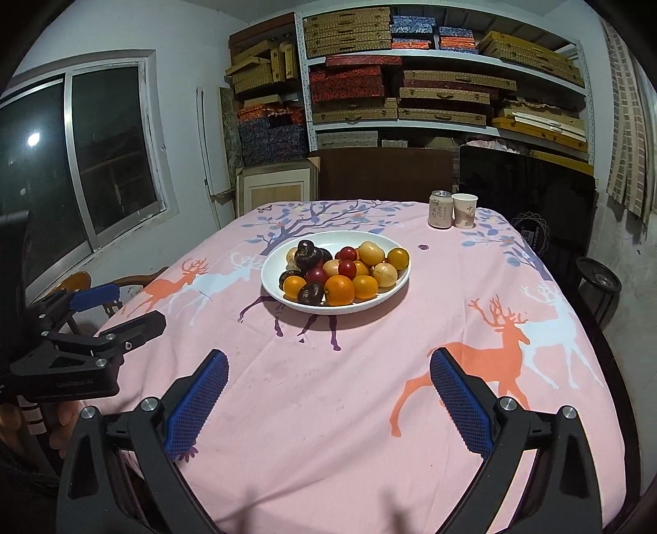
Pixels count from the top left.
Now find how far the orange at (x=338, y=288) is from the yellow fruit at (x=398, y=258). Round it.
~5 inches

Now find how far the white bowl at (x=336, y=240) is from the can at (x=441, y=203). Round it.
~11 inches

Can you tell me whether the orange at (x=338, y=288) or the can at (x=441, y=203) is closer to the camera?
The orange

Okay, the yellow fruit at (x=398, y=258) versus the paper cup at (x=464, y=203): which one's closer to the camera?
The yellow fruit

With the gripper opened to 0.74 inches, will the orange at (x=338, y=288) fit between the fingers?
Nope

